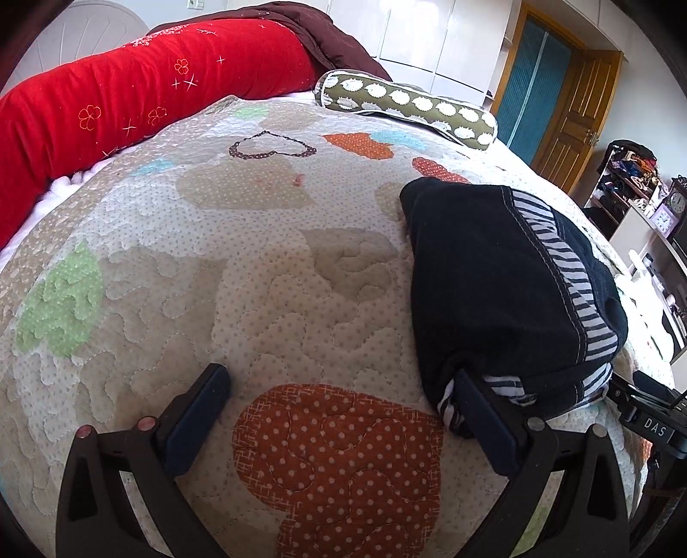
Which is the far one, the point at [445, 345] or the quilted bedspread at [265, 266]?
quilted bedspread at [265, 266]
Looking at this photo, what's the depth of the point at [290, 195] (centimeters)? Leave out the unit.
19.4
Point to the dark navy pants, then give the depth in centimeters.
[493, 279], 10.5 cm
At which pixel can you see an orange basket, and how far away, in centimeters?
Orange basket not found.
